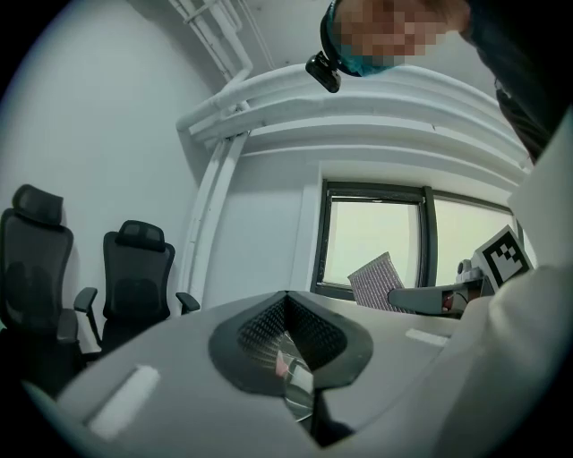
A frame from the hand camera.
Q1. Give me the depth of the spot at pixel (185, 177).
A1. In camera coordinates, the spot at pixel (185, 177) has a depth of 1053 mm.

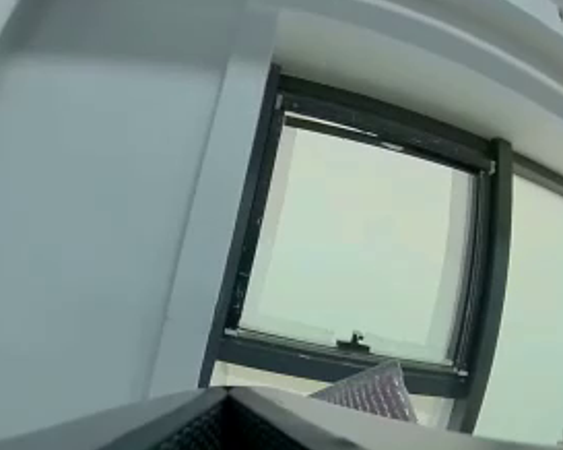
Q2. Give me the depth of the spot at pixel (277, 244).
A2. In camera coordinates, the spot at pixel (277, 244) has a depth of 1031 mm.

